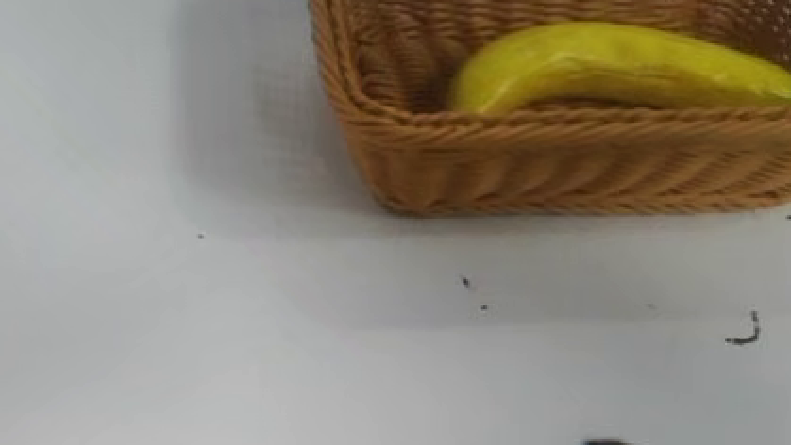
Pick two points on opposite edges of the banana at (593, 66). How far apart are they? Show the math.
Physical size ≈ 15.2 cm
Opposite edges: (460, 71), (767, 60)
Apparent size = √((767 − 460)² + (71 − 60)²) = 307 px
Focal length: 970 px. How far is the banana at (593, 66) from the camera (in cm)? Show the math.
Depth = focal length × physical size / apparent size = 970 × 15.2 / 307 = 48.0 cm
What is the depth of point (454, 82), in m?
0.502
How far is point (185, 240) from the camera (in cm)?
47.3
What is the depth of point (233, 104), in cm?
53.7
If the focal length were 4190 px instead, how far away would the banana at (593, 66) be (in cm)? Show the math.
Depth = focal length × physical size / apparent size = 4190 × 15.2 / 307 = 207.5 cm
